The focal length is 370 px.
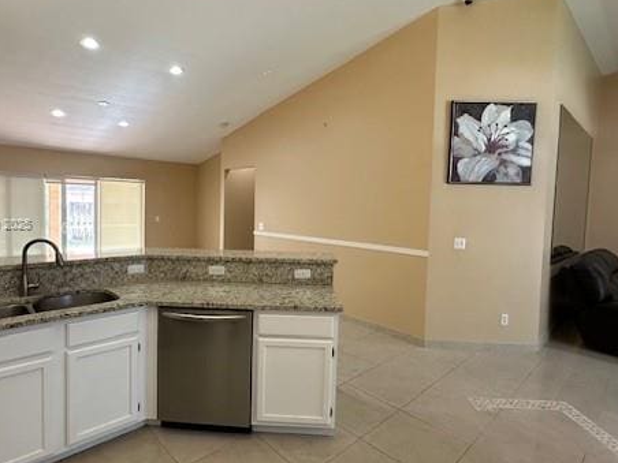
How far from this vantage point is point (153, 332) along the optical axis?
217cm

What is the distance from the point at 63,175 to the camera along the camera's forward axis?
668 centimetres

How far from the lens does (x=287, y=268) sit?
8.72 ft

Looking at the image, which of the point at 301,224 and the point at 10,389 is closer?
the point at 10,389

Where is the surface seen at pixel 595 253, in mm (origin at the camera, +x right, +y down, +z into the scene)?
(3502, 265, 4914)

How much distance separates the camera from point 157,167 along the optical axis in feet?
26.1

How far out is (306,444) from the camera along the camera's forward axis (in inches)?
87.3

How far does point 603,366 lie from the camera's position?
3662mm

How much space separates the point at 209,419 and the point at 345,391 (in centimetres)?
110

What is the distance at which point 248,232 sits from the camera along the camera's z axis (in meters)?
7.54

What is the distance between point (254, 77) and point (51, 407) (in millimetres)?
3905

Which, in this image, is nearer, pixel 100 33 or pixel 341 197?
pixel 100 33

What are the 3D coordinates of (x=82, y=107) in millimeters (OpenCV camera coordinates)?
(-3043, -1664, 4683)

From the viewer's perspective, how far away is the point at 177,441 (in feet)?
7.01

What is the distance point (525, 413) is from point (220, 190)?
6148 millimetres

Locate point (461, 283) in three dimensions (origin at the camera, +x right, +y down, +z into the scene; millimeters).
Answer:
(1484, 512, 3830)

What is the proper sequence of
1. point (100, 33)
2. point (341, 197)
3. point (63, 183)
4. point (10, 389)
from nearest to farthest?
point (10, 389), point (100, 33), point (341, 197), point (63, 183)

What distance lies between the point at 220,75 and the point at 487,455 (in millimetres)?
4255

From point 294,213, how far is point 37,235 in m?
5.13

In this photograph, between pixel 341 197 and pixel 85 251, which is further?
pixel 341 197

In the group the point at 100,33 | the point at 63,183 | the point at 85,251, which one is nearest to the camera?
the point at 85,251

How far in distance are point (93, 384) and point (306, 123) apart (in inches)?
159

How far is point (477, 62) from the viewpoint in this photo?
3.68 metres
